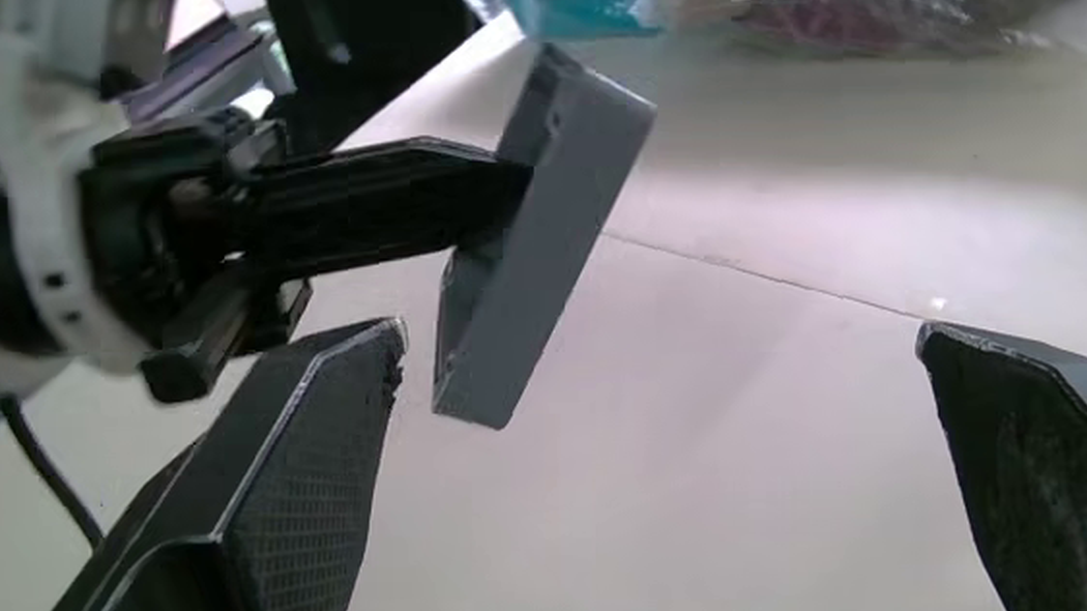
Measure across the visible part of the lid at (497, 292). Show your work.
True span: about 9.1 cm
Endpoints: (439, 414), (602, 76)
Span in the image = sqrt((602 - 439)^2 + (414 - 76)^2) = 375 px
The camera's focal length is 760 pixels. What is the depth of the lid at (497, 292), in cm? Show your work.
Distance = focal length * true span / span in the image = 760 * 9.1 / 375 = 18.4 cm
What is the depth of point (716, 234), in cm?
36.3
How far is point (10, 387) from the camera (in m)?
0.198
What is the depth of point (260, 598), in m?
0.063
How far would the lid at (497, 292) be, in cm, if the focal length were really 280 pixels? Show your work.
Distance = focal length * true span / span in the image = 280 * 9.1 / 375 = 6.8 cm
